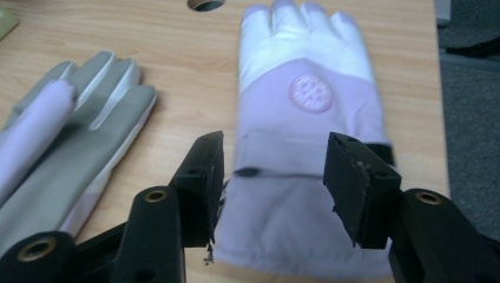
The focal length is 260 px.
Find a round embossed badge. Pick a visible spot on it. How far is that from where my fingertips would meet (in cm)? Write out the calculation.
Where the fingertips would meet: at (269, 156), depth ≈ 11.2 cm
Round embossed badge: at (311, 96), depth ≈ 17.4 cm
Forward = object depth - fingertip depth = 17.4 - 11.2 = 6.2 cm
Right of the fingertips ≈ 3.4 cm
Down from the fingertips ≈ -3.7 cm
Distance = sqrt(forward^2 + right^2 + down^2) = sqrt(6.2^2 + 3.4^2 + (-3.7)^2) = 8.0 cm
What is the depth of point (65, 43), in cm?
29.7
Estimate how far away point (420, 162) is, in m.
0.182
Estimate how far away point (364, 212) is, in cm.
7.1
